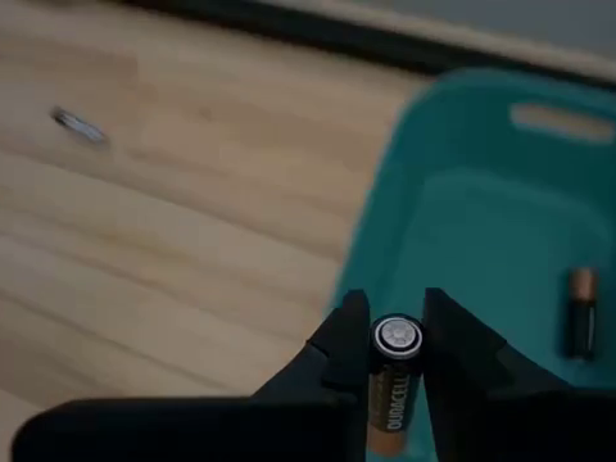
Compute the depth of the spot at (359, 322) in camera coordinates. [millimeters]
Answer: around 82 mm
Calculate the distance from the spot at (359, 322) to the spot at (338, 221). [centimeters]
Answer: around 17.8 cm
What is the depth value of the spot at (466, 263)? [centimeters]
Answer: around 23.5 cm
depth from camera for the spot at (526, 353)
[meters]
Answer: around 0.217 m
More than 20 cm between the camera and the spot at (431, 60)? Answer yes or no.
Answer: yes
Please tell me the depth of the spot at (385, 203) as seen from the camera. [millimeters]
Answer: around 195 mm
